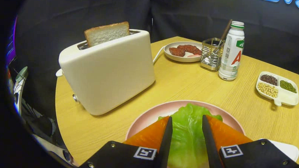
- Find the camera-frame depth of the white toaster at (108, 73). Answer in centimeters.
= 25.7
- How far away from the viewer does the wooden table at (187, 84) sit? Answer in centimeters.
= 35.8
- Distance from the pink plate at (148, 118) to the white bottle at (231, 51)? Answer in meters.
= 0.292
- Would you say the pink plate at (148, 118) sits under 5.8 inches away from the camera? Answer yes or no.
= no
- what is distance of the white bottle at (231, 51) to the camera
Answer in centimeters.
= 26.8
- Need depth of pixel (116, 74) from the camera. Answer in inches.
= 10.6
